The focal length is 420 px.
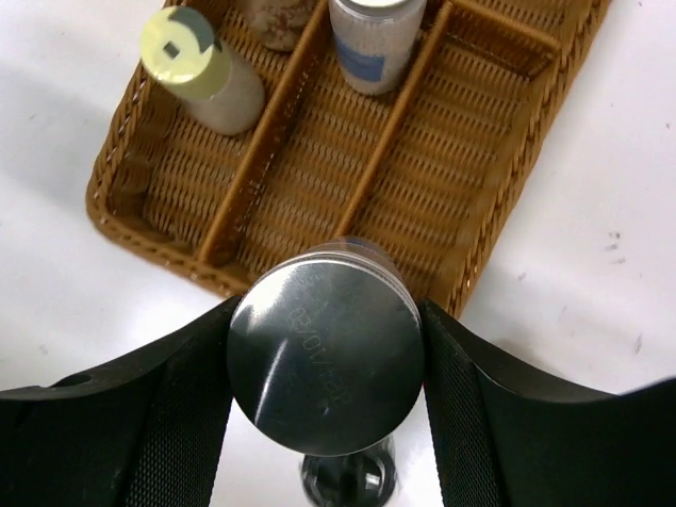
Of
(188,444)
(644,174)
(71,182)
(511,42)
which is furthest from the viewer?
(71,182)

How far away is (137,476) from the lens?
0.249 feet

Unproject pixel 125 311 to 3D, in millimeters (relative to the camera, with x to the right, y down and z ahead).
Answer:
(-193, 53, 381)

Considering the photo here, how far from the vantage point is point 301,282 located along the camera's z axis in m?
0.115

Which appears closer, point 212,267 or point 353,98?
point 212,267

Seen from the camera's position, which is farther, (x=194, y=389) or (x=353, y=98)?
(x=353, y=98)

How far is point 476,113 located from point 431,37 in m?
0.080

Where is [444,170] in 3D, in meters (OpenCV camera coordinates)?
(0.090, -0.070, 0.350)

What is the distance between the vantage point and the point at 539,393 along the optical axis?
65 mm

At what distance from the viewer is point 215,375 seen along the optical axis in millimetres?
117

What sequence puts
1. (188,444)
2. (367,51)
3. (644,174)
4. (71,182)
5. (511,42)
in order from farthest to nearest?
(71,182) → (644,174) → (511,42) → (367,51) → (188,444)

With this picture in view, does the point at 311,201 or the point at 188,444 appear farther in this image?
the point at 311,201

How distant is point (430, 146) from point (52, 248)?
350mm

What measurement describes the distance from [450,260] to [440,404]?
0.239 m

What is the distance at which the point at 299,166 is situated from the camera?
359 millimetres

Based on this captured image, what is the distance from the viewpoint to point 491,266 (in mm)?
359

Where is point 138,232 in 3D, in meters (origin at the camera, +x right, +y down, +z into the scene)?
(-0.152, -0.016, 0.321)

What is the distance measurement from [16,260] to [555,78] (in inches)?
18.80

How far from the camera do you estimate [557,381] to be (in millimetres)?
76

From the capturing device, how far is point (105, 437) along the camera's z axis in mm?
66

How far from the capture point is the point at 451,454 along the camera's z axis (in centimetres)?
9.9

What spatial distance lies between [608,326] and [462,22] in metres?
0.281

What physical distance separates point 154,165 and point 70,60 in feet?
0.414
